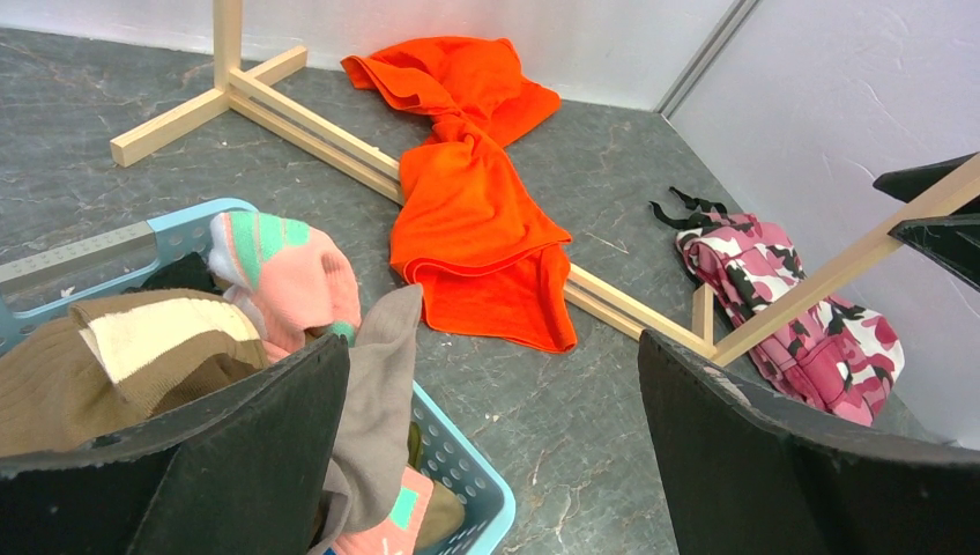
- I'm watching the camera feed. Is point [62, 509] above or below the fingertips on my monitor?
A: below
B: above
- A
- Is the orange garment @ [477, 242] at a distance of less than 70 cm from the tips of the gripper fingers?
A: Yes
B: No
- A
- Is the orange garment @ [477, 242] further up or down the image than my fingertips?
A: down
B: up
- B
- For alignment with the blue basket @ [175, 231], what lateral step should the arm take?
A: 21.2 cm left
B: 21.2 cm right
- A
